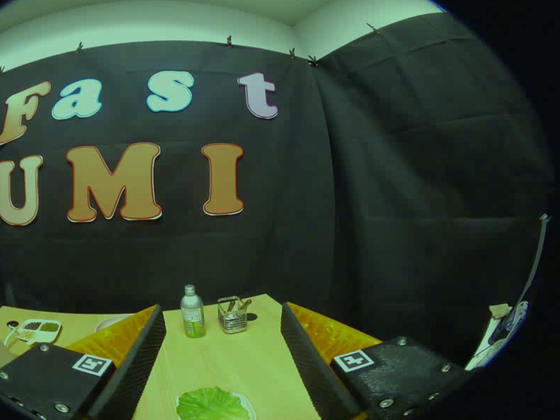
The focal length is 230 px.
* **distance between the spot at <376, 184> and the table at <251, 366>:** 82.3 centimeters
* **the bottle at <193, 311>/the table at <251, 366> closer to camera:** the table
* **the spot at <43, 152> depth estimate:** 49.2 centimeters
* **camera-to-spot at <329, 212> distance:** 99.9 centimeters
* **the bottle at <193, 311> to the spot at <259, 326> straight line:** 23.0 centimeters
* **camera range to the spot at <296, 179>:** 95.4 centimeters
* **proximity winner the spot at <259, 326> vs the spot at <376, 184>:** the spot at <259, 326>
